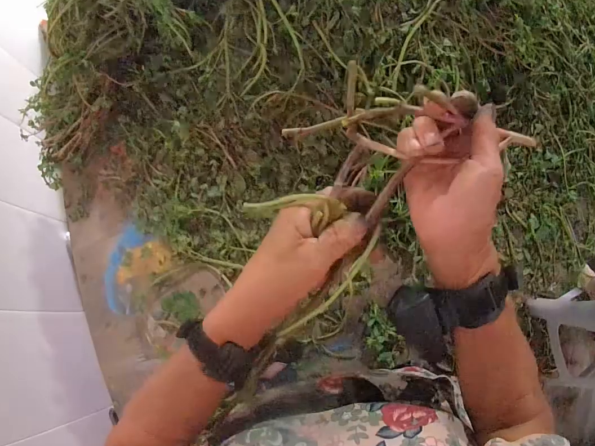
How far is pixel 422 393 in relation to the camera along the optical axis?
32.1cm

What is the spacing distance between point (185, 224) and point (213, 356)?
0.226 m

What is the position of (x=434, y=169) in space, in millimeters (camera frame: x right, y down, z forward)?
(106, -41, 250)

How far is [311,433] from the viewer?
0.254 metres

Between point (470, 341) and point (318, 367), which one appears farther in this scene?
point (318, 367)

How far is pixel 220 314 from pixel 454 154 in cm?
21.8

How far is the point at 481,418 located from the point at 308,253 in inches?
8.59

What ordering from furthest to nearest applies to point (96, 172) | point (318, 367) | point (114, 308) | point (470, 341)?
point (96, 172), point (114, 308), point (318, 367), point (470, 341)

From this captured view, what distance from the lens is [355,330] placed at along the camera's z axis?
393 mm

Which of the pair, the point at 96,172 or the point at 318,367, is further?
the point at 96,172

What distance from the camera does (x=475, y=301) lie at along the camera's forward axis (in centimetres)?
23.7

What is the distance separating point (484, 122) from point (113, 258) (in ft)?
1.551

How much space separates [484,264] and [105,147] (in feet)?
1.742

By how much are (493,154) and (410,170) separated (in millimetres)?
67

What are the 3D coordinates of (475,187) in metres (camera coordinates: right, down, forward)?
(0.123, -0.024, 0.217)

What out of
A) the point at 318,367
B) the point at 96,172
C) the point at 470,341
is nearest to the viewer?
the point at 470,341

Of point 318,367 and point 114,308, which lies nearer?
point 318,367

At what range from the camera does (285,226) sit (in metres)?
0.253

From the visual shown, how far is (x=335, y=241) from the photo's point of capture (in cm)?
25.2

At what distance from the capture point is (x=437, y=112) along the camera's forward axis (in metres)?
0.235

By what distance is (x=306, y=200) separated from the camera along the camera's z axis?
27.2cm

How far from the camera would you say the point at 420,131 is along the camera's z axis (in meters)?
0.235

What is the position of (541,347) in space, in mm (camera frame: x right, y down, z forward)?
(911, 456, 987)
